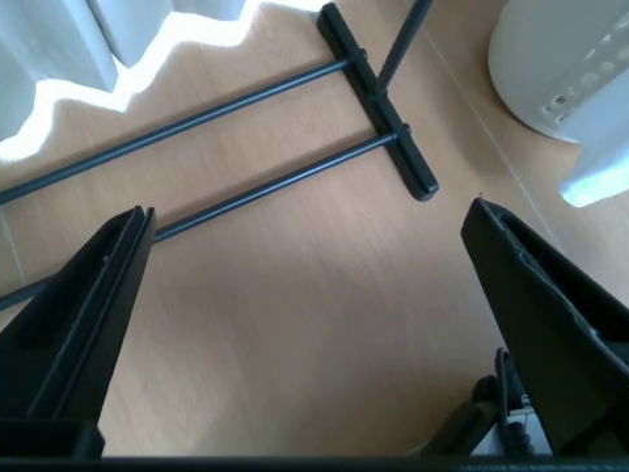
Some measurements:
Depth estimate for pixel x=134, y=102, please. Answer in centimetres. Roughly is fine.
73 cm
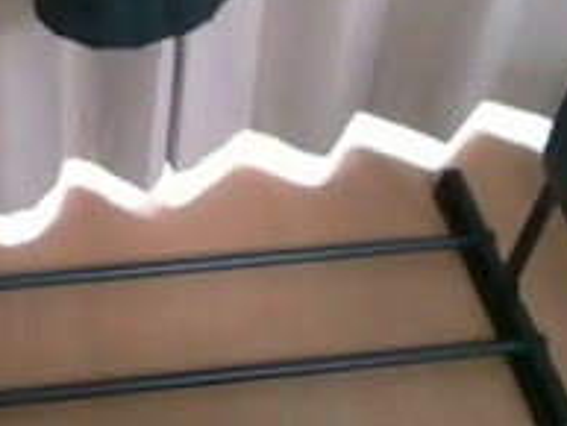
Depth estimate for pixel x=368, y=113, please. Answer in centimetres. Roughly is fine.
141 cm
